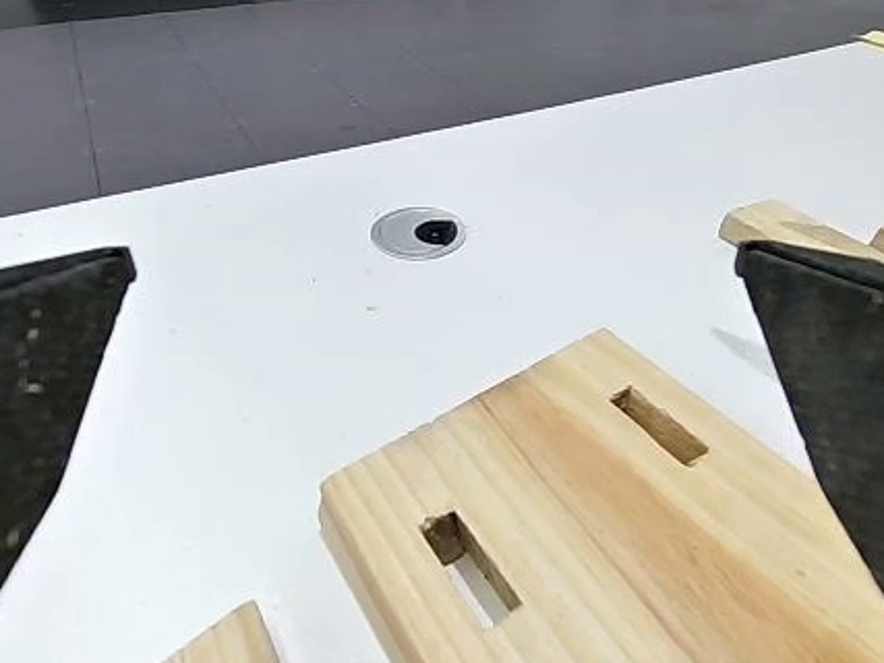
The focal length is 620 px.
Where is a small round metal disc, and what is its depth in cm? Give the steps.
Position in the image: (415, 233)
Endpoints: (371, 233), (464, 233)
Apparent span = 464 - 371 = 93 px
Actual span ≈ 6.1 cm
Distance = focal length * actual span / apparent span = 620 * 6.1 / 93 = 40.7 cm
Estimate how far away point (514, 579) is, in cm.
18.7
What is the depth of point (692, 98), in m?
0.635
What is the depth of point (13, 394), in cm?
7.1
